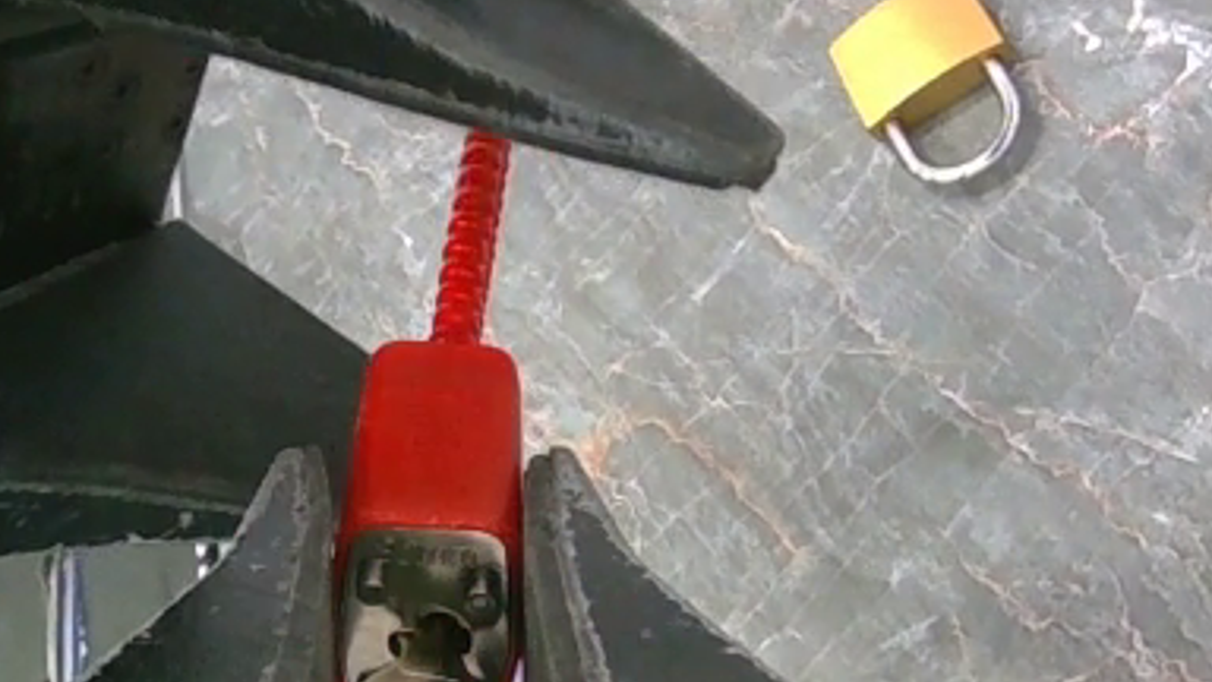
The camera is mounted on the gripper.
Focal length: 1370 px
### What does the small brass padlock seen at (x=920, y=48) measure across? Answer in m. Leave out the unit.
0.036

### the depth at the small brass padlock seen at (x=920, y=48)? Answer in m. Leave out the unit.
0.325

